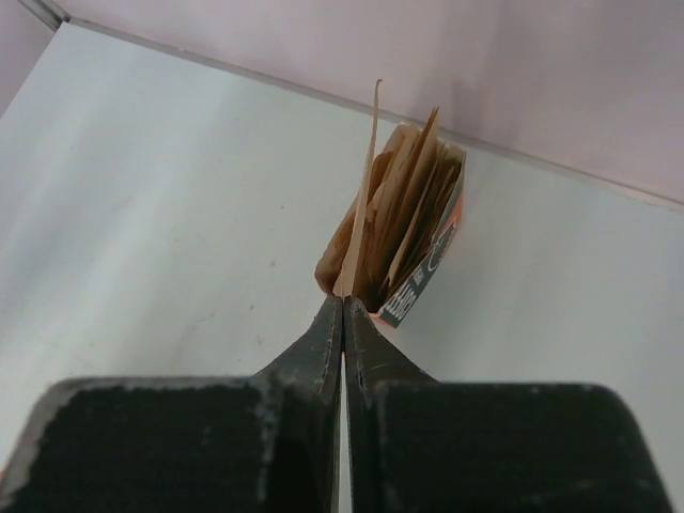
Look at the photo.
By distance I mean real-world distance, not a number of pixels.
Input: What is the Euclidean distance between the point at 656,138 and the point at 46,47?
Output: Straight line: 32.2 in.
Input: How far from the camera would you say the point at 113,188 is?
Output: It's 21.1 in away.
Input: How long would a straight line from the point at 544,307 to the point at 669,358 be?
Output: Looks like 4.1 in.
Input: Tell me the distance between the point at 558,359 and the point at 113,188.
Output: Around 21.5 in, point to point.
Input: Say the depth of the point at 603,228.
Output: It's about 15.1 in away.
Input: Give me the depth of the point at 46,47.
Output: Its depth is about 25.5 in.
